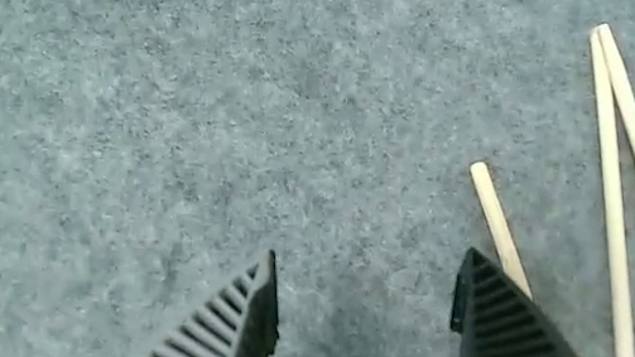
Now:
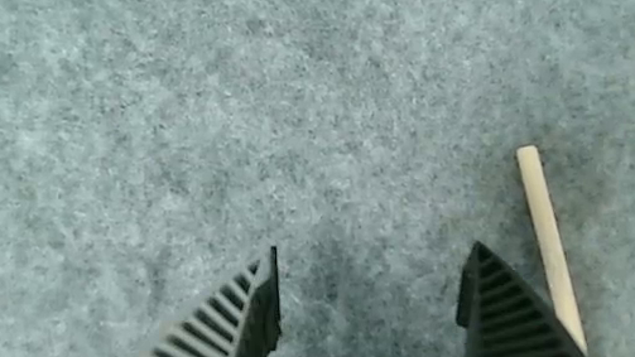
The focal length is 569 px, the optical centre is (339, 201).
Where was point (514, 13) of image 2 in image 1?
[461, 65]
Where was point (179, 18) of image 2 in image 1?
[195, 66]
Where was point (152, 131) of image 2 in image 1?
[169, 151]
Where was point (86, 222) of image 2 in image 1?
[111, 223]
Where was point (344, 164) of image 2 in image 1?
[329, 178]
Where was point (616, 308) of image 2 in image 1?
[568, 298]
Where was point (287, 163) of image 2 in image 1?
[281, 177]
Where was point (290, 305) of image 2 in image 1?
[285, 295]
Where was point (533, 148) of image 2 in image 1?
[483, 164]
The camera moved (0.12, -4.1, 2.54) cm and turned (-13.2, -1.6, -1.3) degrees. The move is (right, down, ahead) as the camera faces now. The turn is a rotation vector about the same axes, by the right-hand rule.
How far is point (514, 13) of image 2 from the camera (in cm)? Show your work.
Match in image 1: (461, 65)
Lens distortion: small
Corrected for the turn = (461, 65) rotated by (13.2, 1.6, 1.3) degrees = (494, -83)
Disparity in y = -83 - 13 = -96 px
Pixels from centre = -83 - 201 = -284 px
Depth = (focal length * move down - pixels from centre * move ahead) / disparity = (569 * (-4.1) - (-284) * 2.54) / (-96) = (-2332.9 - (-721.36)) / (-96) = -1611.54 / (-96) = 16.8 cm
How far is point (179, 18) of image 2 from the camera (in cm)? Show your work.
Match in image 1: (195, 66)
Lens distortion: small
Corrected for the turn = (195, 66) rotated by (13.2, 1.6, 1.3) degrees = (205, -85)
Disparity in y = -85 - 18 = -103 px
Pixels from centre = -85 - 201 = -286 px
Depth = (focal length * move down - pixels from centre * move ahead) / disparity = (569 * (-4.1) - (-286) * 2.54) / (-103) = (-2332.9 - (-726.44)) / (-103) = -1606.46 / (-103) = 15.6 cm
